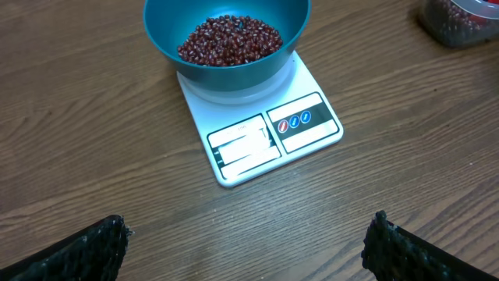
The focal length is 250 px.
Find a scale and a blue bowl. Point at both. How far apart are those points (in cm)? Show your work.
Scale: at (267, 123), depth: about 28.8 cm
Blue bowl: at (172, 16), depth: about 28.8 cm
Difference across the image: about 16.5 cm
Depth difference = 28.8 - 28.8 = 0.0 cm
Total distance = sqrt(difference across the image^2 + depth difference^2) = sqrt(16.5^2 + 0.0^2) = 16.5 cm
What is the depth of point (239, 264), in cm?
24.8
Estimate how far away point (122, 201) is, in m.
0.278
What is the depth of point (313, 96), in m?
0.299
